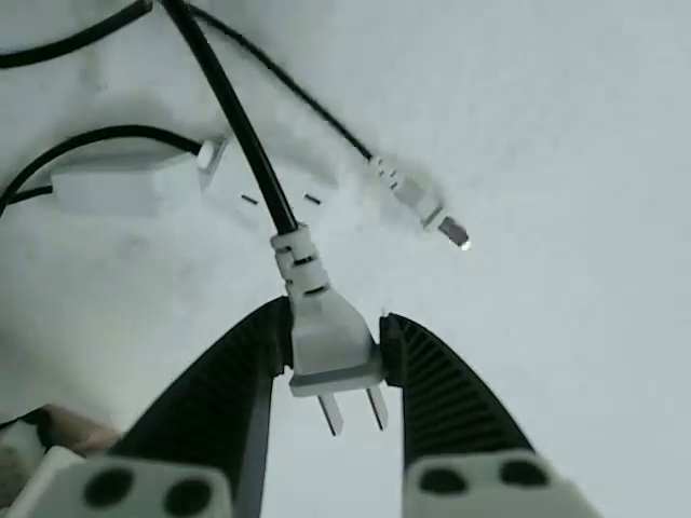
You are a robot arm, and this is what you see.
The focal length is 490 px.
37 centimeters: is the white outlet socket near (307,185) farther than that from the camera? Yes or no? No.
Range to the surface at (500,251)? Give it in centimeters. 22.9 centimeters from the camera.
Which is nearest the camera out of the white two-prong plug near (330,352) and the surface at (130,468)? The closer one is the surface at (130,468).
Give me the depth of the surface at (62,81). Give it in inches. 7.4 inches.
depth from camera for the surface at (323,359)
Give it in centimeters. Approximately 12.5 centimeters.
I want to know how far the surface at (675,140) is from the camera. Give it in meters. Roughly 0.214 meters.
